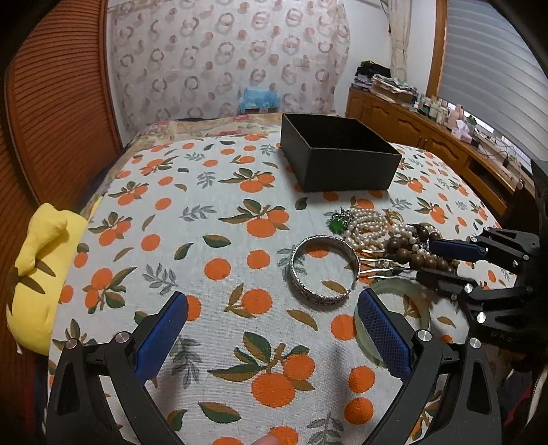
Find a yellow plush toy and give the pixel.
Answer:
[38, 267]

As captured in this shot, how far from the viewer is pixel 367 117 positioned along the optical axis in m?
1.692

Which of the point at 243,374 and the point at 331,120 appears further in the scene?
the point at 331,120

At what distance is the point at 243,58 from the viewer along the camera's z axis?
1444 mm

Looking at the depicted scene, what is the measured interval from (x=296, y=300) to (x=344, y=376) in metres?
0.067

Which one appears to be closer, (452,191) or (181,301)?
(181,301)

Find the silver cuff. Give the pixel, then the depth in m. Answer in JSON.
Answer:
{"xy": [324, 270], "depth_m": 0.169}

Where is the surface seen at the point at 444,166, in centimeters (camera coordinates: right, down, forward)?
(40.4, -15.6, 35.7)

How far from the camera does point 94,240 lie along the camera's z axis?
17.3 centimetres

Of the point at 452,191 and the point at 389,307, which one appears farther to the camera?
the point at 452,191

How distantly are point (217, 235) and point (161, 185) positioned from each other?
0.124 metres

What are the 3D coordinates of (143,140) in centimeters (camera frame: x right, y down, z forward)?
(-76.0, -54.1, 96.9)

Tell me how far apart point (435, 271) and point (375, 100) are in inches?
80.43

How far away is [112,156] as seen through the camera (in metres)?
0.871

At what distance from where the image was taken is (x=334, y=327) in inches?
5.37

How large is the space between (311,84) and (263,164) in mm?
2041

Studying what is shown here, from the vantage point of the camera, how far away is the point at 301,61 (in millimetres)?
1530

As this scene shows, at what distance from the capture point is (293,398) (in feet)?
0.334

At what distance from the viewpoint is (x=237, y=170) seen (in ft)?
0.866
